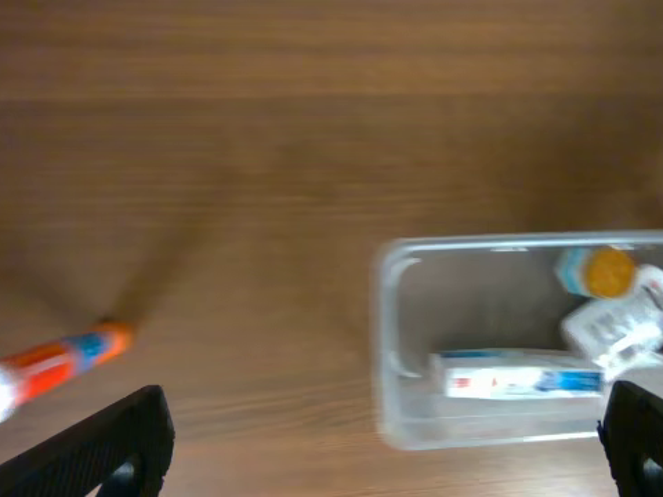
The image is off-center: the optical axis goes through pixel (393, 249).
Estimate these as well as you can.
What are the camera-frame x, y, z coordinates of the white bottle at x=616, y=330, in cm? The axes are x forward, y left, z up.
36.0, -18.2, -6.5
